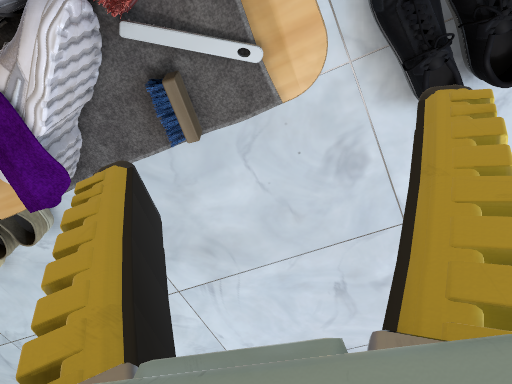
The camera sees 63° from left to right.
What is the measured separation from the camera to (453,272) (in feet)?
0.220

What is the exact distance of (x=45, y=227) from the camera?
37.27 inches

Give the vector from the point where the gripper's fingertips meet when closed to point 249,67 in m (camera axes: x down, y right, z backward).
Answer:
(-0.135, -0.014, -0.339)

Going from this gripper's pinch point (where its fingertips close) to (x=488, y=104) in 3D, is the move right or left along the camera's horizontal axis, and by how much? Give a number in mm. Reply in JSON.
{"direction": "right", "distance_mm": 53}

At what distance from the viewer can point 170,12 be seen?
17.69 inches

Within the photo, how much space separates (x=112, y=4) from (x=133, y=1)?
0.025 meters

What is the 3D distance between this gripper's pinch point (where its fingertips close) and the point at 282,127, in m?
0.690

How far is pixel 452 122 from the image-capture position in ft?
0.339

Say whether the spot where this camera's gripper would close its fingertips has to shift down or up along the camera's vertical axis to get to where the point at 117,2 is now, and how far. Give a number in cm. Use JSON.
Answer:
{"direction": "up", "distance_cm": 17.9}

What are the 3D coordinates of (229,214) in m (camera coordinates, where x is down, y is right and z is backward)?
(0.051, -0.061, -0.948)

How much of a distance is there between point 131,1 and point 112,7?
2.5 centimetres

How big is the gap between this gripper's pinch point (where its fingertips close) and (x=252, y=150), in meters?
0.715

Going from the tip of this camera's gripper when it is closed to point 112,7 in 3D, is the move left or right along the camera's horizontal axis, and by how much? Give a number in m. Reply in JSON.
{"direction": "left", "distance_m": 0.150}

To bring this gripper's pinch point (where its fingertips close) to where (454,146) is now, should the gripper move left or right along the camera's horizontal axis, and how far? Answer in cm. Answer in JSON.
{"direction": "right", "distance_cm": 3.9}

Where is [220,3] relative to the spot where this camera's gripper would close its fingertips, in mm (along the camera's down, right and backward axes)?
(-192, -44, -302)

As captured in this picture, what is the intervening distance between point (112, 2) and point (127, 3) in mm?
30

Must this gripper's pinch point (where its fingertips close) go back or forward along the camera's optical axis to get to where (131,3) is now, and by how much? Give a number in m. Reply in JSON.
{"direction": "forward", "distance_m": 0.293}

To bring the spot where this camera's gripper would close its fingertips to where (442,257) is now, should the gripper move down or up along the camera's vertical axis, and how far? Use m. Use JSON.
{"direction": "down", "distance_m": 0.020}

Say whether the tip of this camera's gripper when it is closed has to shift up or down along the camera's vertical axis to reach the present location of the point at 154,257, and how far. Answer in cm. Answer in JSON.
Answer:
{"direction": "down", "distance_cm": 2.8}

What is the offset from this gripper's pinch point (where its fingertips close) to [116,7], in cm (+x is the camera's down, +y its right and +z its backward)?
(-17.8, -14.7, -27.9)
